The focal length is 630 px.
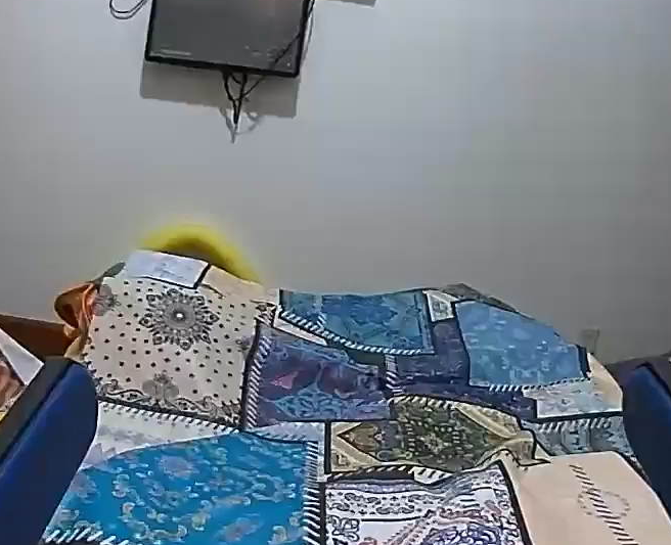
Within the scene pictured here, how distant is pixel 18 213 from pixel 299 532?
1443 millimetres

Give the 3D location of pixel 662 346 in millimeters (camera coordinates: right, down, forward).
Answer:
(1154, 293, 2022)

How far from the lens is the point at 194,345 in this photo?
80.7 cm

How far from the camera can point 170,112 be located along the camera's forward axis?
1574mm

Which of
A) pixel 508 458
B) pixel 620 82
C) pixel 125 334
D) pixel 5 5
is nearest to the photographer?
pixel 508 458

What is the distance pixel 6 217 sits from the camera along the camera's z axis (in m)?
1.587

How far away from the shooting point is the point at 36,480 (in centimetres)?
9.4

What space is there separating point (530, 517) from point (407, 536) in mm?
104

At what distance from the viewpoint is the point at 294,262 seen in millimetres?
1740

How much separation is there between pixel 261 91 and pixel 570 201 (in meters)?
0.968

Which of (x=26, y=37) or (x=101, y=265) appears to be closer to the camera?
(x=26, y=37)

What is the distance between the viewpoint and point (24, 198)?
158.1 cm

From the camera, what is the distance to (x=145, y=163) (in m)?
1.604

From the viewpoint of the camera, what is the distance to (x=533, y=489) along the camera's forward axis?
0.542m

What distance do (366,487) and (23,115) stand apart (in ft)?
4.708

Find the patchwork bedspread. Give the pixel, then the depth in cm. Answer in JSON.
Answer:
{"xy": [195, 486], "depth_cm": 51.8}

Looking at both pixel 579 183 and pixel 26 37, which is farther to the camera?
pixel 579 183

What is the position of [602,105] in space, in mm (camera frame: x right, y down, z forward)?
(807, -486, 1725)
